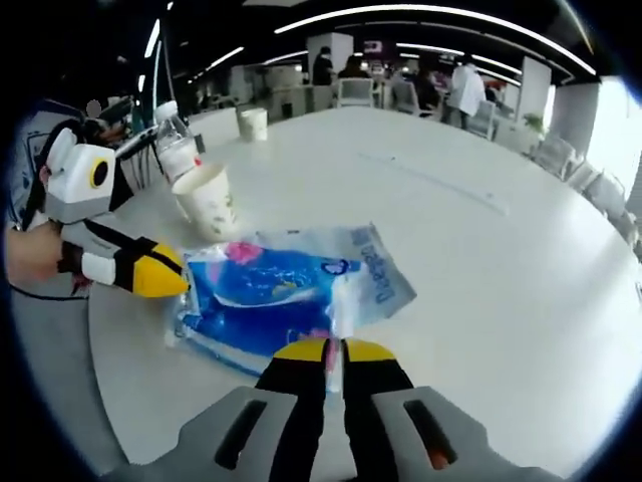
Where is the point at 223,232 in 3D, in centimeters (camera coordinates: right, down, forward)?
(-12.5, -1.4, 22.6)

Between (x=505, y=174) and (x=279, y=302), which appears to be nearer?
(x=279, y=302)

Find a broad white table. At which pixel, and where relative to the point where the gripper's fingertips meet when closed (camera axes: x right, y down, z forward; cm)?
(482, 261), offset (15.9, -3.7, 6.7)

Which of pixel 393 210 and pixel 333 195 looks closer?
pixel 393 210

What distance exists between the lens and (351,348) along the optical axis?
0.091 meters

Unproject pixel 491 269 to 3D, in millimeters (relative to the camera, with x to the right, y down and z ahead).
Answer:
(178, 27, 186)

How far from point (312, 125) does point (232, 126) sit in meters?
1.511

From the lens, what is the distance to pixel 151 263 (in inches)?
4.58

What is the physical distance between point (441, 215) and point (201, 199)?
0.286 meters

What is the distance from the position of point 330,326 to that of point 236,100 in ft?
16.585

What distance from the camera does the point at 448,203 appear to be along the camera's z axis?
0.273m

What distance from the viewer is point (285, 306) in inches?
5.69

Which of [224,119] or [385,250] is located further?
[224,119]

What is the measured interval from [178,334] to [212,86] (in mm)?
4934

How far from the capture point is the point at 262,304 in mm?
146

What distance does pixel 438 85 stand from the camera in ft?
5.866

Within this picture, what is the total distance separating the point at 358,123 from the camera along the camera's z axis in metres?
0.612

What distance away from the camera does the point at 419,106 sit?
75.72 inches
